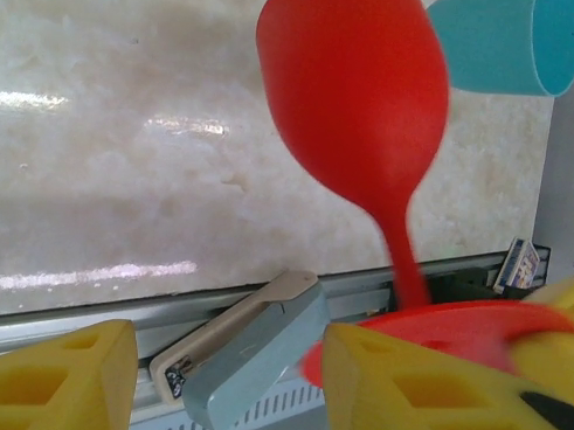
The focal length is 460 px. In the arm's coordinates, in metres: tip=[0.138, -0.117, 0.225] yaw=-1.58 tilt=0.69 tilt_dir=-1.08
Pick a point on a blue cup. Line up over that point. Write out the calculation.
Blue cup: at (510, 26)
Spot straight below the gripper: (10, 190)
Gap right in the picture ≈ 0.245 m
Gap up in the picture ≈ 0.095 m
Picture right, in the arm's axes = (cos(yaw), sin(yaw)) = (cos(-1.58), sin(-1.58)) = (-0.009, -1.000)
Picture up, in the arm's axes = (-sin(yaw), cos(yaw)) = (1.000, -0.009)
Move = gap right × picture right + gap up × picture up = 0.245 × (-0.009, -1.000) + 0.095 × (1.000, -0.009) = (0.093, -0.246) m
Goal = tip + move = (0.138, -0.117) + (0.093, -0.246) = (0.231, -0.363) m
Length of the move = √(0.093² + (-0.246)²) = 0.263 m
Lined up to begin with (within 0.02 m)? 0.263 ≥ 0.02, so no
